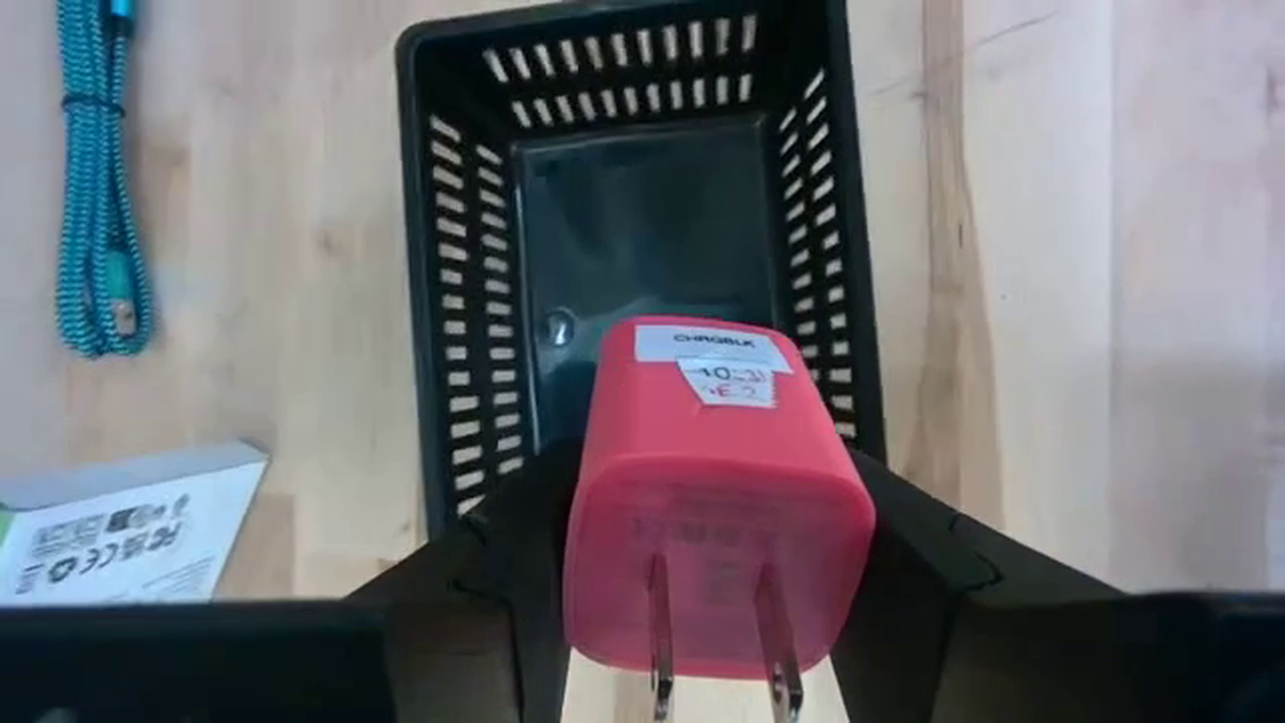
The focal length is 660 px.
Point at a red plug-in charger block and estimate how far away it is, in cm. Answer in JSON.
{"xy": [719, 511], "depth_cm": 7.1}
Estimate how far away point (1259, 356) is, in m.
0.197
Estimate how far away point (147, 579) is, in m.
0.194
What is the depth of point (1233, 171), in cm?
19.9
